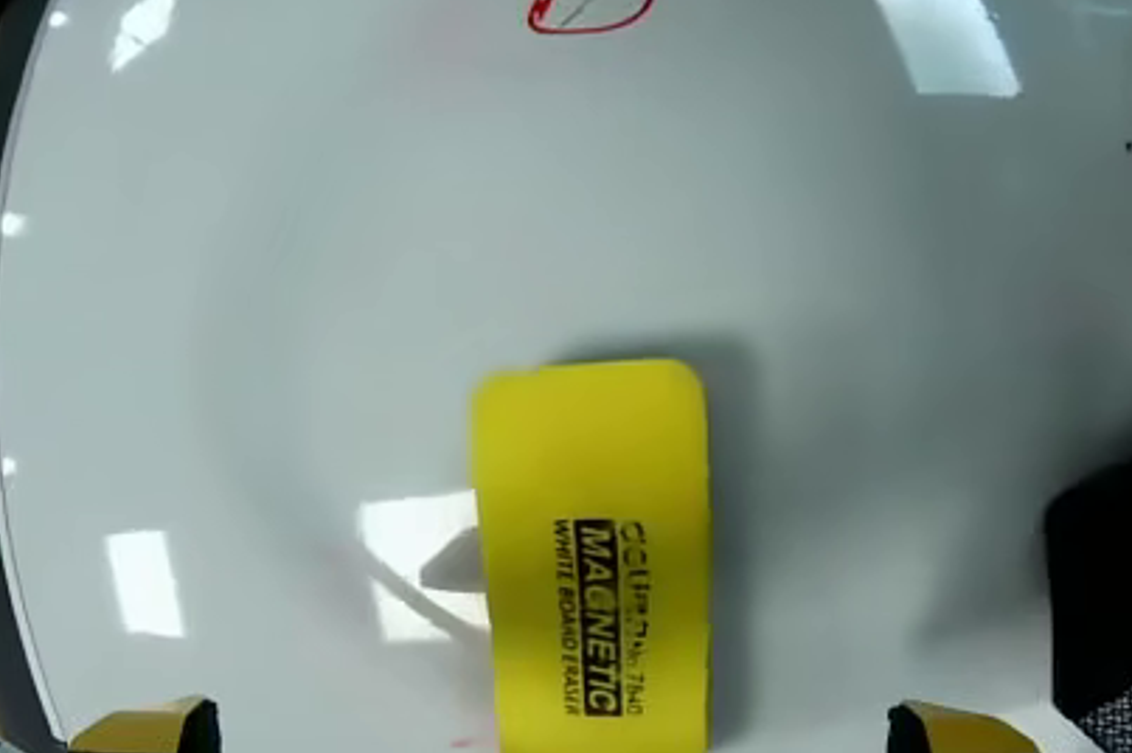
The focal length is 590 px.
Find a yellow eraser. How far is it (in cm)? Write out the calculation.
Location: (585, 450)
Opposite edges: (488, 596), (710, 589)
Span in pixels = √((710 − 488)² + (596 − 589)²) = 222 px
True span ≈ 4.7 cm
Distance = focal length × true span / span in pixels = 590 × 4.7 / 222 = 12.5 cm
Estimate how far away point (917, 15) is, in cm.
11.4
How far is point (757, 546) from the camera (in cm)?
13.9
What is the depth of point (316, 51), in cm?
15.6
